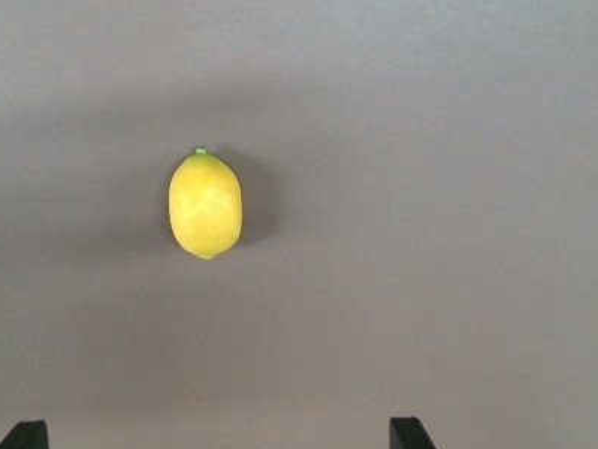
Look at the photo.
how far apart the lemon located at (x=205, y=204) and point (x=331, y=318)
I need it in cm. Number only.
17.3
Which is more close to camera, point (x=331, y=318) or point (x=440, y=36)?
point (x=440, y=36)
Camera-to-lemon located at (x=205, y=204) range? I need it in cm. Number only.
45.4
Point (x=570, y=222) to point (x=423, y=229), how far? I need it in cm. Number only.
12.5
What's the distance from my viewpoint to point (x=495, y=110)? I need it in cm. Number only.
48.6
